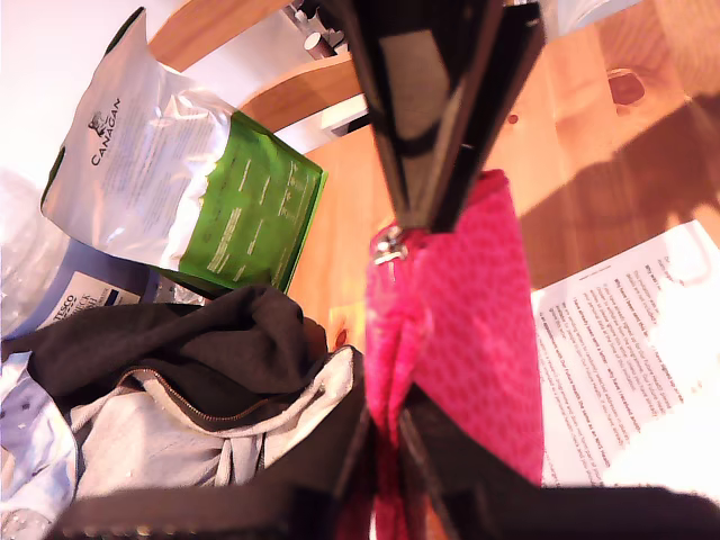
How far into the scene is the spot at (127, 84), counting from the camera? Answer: 16.8in
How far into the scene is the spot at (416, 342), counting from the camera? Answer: 4.0in
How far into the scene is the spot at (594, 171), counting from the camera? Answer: 15.8in
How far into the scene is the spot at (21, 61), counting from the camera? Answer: 26.6in
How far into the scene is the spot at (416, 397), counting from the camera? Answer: 4.4in
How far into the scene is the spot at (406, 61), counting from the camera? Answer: 5.1in
